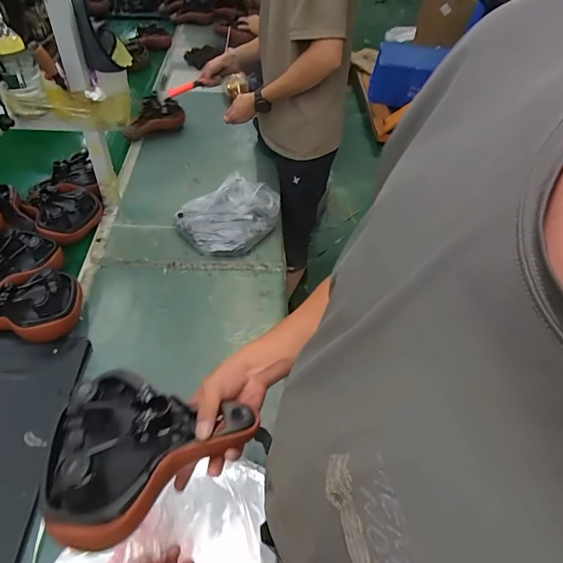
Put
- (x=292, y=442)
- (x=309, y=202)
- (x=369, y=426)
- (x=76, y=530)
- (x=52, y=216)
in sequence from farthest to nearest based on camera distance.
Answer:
1. (x=309, y=202)
2. (x=52, y=216)
3. (x=76, y=530)
4. (x=292, y=442)
5. (x=369, y=426)

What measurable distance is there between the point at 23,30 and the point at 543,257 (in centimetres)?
244.4

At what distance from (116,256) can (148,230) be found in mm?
129

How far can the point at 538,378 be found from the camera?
0.554 feet

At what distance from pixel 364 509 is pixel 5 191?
4.056 feet

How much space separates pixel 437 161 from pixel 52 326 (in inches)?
32.40

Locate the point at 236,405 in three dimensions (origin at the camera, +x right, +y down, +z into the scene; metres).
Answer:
(-0.061, 0.159, 0.523)

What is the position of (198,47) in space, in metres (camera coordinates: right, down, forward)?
(-0.427, -1.194, 1.873)

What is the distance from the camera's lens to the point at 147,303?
37.17 inches

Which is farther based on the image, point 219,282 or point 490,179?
point 219,282

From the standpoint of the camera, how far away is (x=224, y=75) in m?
1.287

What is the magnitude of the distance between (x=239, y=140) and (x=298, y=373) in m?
1.177

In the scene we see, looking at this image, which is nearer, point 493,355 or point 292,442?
point 493,355

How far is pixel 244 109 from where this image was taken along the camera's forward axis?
1.123 meters

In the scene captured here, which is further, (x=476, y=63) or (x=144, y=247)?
(x=144, y=247)

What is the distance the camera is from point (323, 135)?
1130mm

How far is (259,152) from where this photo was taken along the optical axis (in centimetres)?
133.0

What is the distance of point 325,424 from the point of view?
11.91 inches

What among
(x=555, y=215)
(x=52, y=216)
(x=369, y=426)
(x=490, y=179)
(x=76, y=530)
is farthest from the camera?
(x=52, y=216)

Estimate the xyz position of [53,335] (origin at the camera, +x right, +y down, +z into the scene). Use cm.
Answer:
(-49.6, 11.7, 81.8)

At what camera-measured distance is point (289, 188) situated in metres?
1.213

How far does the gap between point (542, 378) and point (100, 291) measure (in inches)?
37.38

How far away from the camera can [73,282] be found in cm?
89.5
